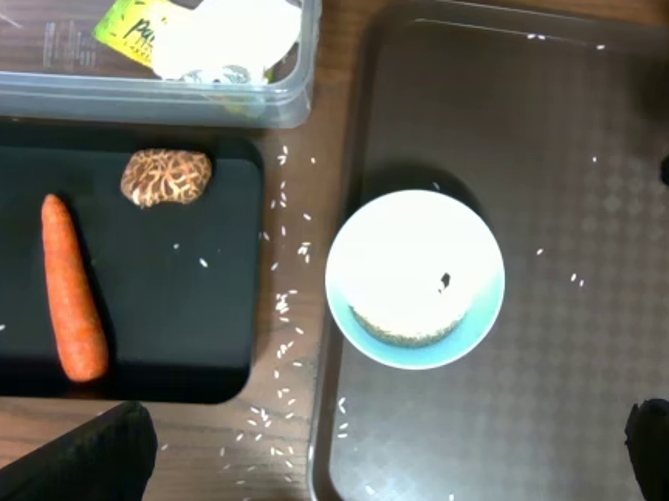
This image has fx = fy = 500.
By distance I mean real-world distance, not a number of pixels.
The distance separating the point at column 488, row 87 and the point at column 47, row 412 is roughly 41 cm.
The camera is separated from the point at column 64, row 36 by 41 cm.
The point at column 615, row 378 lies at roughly 36 cm from the camera.
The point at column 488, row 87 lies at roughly 38 cm from the camera.
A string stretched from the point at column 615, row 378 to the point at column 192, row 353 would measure 32 cm.
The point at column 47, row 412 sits 39 cm from the camera.
